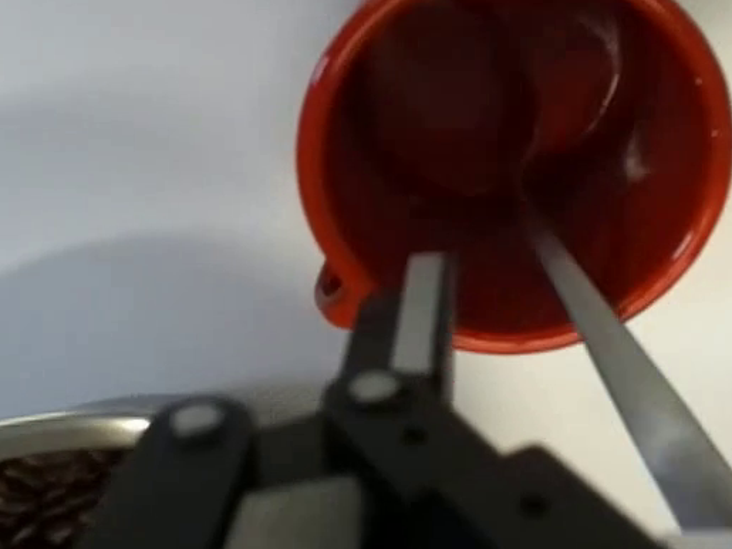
how far is the surface at column 523, row 165 from the surface at column 171, row 150 in real life
No need to be exact.
102 mm
dist the surface at column 435, row 440 to the surface at column 611, row 19? No need to be exact.
193 mm
How far away from the viewer does the surface at column 171, row 150 sit? No need to be exact.
310 mm
Estimate the camera's range to the surface at column 435, row 440. No need to be exact.
111 mm
Could you work out the distance between the surface at column 216, row 332 and the surface at column 13, row 148? No need to be exact.
81 mm
